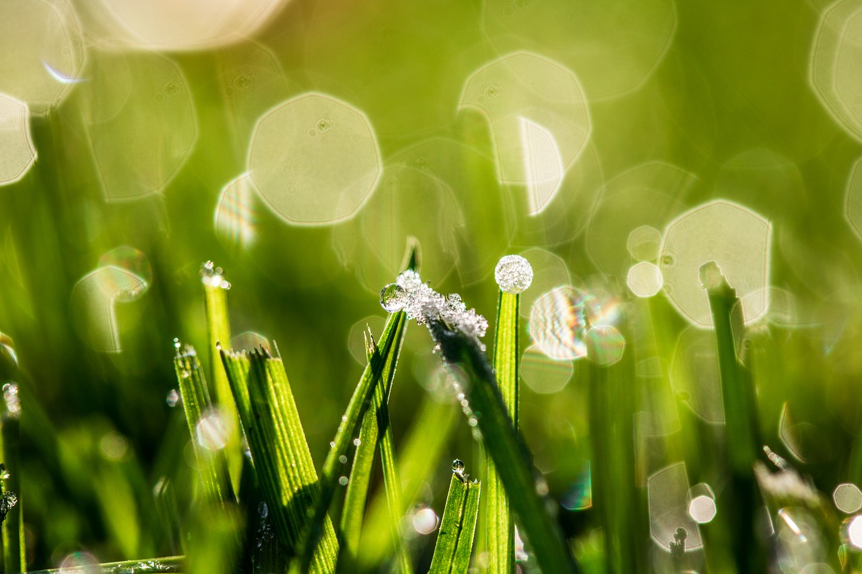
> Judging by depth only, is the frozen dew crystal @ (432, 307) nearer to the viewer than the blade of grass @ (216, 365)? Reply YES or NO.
YES
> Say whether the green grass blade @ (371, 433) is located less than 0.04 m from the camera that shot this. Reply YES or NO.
NO
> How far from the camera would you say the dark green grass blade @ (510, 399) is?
Roughly 0.081 m from the viewpoint.
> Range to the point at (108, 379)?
It's roughly 0.134 m from the lens.
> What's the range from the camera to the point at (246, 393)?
Around 0.078 m.
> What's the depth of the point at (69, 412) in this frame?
That's 0.131 m.
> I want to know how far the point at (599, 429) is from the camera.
Depth: 0.087 m.
